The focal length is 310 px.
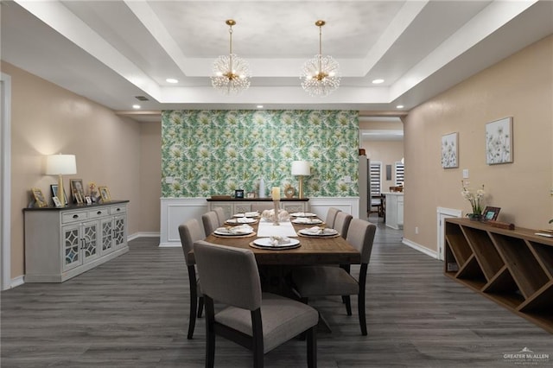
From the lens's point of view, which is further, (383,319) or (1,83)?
(1,83)

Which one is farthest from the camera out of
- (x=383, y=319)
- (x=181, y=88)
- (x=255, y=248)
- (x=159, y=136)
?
(x=159, y=136)

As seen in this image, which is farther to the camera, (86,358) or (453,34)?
(453,34)

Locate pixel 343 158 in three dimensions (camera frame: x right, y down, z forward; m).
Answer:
(1.21, -0.46, 5.63)

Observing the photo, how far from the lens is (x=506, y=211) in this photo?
3285 mm

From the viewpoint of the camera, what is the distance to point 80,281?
3613 mm

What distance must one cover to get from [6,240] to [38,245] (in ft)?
0.99

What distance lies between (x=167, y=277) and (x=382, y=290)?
2.45 metres

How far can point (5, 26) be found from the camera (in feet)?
8.35

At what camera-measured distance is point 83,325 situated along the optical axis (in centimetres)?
248

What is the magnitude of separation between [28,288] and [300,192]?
385 centimetres

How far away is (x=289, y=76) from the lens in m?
4.50

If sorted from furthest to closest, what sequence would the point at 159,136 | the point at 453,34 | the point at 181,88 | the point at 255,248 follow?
the point at 159,136 → the point at 181,88 → the point at 453,34 → the point at 255,248

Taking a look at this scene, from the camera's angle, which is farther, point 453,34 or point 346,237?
point 453,34

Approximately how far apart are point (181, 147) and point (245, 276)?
4520 mm

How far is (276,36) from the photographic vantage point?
375 cm

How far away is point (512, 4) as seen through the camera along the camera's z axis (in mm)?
2475

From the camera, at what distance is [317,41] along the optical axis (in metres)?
3.87

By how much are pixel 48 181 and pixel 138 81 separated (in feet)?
5.68

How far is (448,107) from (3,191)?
555cm

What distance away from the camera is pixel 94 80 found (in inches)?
157

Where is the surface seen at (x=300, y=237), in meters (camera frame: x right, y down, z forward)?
(0.18, 0.40, 2.38)

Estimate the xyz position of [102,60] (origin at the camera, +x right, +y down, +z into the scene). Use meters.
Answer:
(-1.87, -1.34, 3.37)
